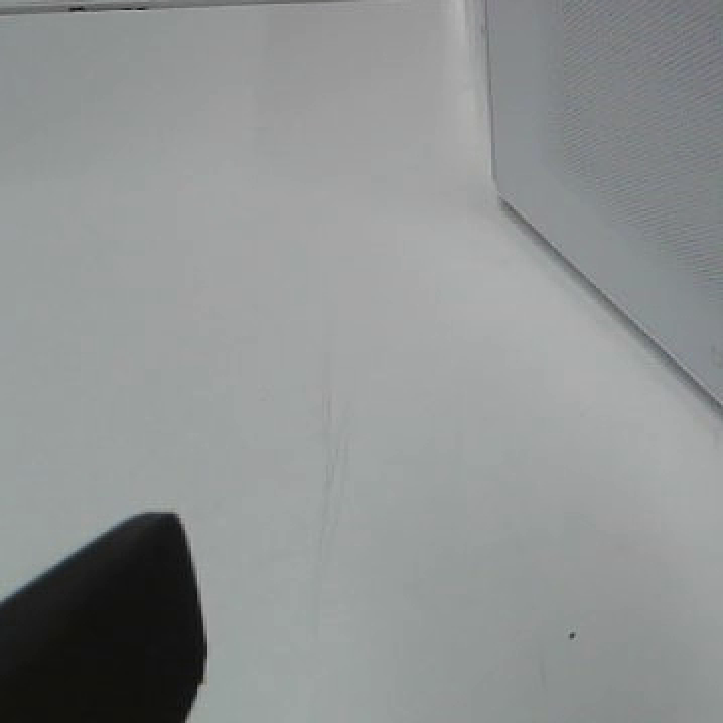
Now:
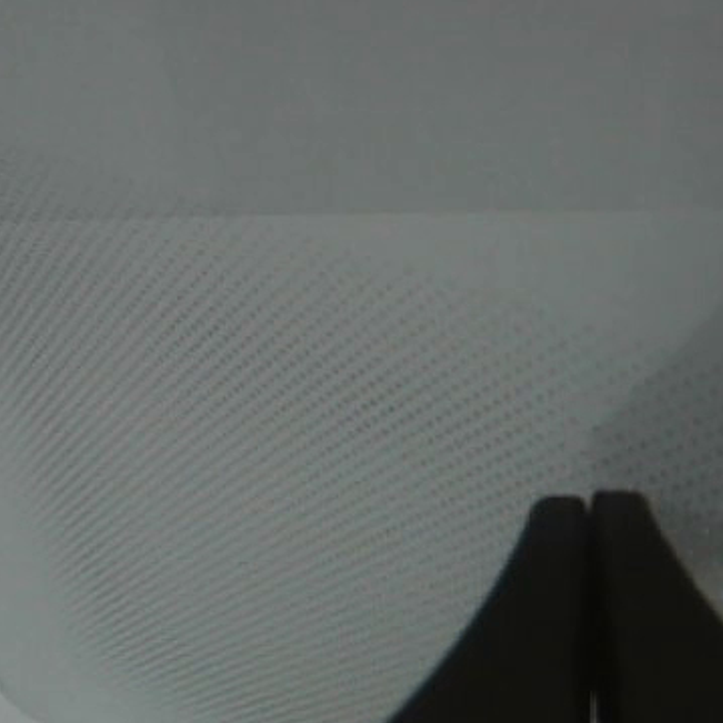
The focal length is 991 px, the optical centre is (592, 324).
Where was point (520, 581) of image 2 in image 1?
on the gripper
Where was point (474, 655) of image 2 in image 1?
on the gripper
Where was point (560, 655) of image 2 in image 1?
on the gripper
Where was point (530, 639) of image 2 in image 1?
on the gripper
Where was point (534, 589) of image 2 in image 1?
on the gripper
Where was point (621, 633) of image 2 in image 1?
on the gripper
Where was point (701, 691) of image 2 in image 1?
on the gripper
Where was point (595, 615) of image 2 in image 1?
on the gripper
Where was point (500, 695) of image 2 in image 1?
on the gripper
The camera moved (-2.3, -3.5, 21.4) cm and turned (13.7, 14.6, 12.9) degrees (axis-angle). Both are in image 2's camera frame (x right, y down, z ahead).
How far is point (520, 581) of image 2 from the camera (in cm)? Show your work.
In image 1: it moves with the camera, so can't triangulate
Depth ≈ 9.6 cm
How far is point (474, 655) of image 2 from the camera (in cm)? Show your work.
In image 1: it moves with the camera, so can't triangulate
Depth ≈ 8.3 cm
